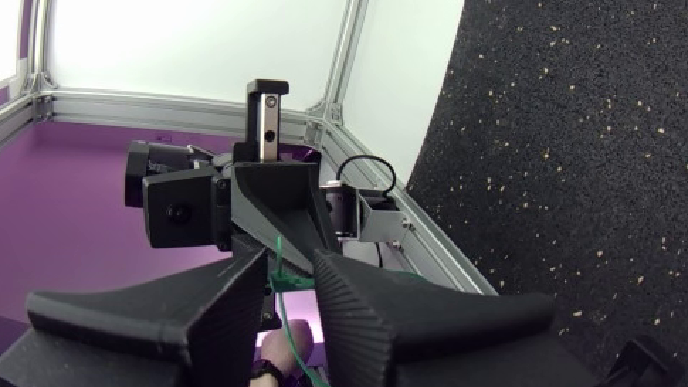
**From the camera, how far is pixel (559, 288) in centimetres? Reply in plain English.**
That's 26cm.

**What depth would a depth sensor at the camera report for pixel (163, 74) in centimetres? Reply in plain English.**
The depth is 61cm.

**Please tell me the depth of pixel (162, 108) as seen from the camera. In centimetres, please. Reply in plain English.**
Somewhere near 61cm.

**Is pixel (271, 207) in excess of 10cm from the lens?**
yep

**Which is the more distant of pixel (473, 70) and pixel (134, 264)? Reply in plain English.**
My answer is pixel (134, 264).

**Distance of pixel (447, 234) from camera < 53cm?**
yep

